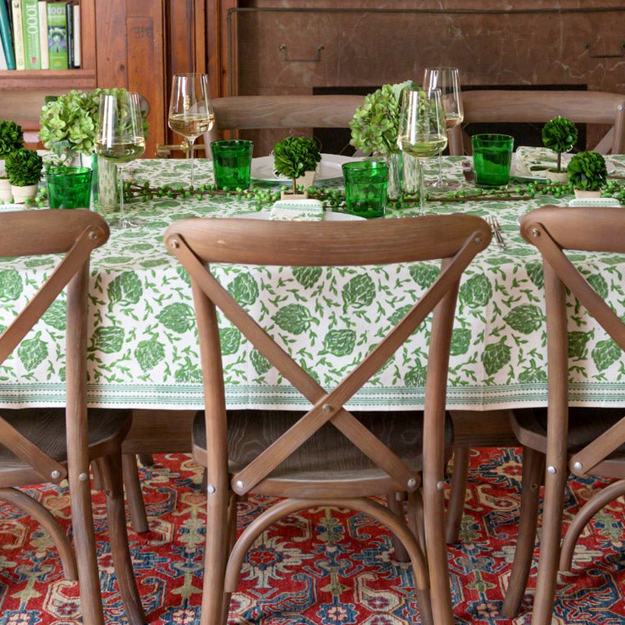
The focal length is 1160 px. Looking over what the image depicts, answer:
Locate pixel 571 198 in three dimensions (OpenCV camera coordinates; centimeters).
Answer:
(51, -22, 226)

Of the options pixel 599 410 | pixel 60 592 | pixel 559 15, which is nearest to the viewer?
pixel 599 410

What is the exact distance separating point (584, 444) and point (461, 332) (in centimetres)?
26

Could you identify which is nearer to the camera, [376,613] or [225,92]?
[376,613]

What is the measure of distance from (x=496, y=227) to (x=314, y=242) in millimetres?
612

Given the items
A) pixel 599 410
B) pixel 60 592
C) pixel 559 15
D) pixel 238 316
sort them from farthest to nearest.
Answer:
1. pixel 559 15
2. pixel 60 592
3. pixel 599 410
4. pixel 238 316

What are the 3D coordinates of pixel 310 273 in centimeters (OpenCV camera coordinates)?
(0, -6, 176)

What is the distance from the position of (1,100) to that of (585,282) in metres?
1.86

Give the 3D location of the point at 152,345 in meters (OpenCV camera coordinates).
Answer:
(-0.25, 0.05, 1.82)

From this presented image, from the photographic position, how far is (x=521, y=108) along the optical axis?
296 centimetres

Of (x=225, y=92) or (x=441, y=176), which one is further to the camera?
(x=225, y=92)

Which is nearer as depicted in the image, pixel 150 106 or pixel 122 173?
pixel 122 173

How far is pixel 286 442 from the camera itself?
1675 millimetres

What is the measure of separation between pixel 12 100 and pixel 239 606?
148 centimetres

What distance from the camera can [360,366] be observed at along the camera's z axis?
163 centimetres

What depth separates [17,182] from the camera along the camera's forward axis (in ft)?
7.29

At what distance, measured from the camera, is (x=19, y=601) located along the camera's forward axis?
2.23 m

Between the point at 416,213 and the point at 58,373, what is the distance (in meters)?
0.71

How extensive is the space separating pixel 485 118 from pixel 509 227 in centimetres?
102

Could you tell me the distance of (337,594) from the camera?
2.23m

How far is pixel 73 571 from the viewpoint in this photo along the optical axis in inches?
71.3

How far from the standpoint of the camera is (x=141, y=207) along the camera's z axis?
2.25m

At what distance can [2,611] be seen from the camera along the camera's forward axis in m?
2.20
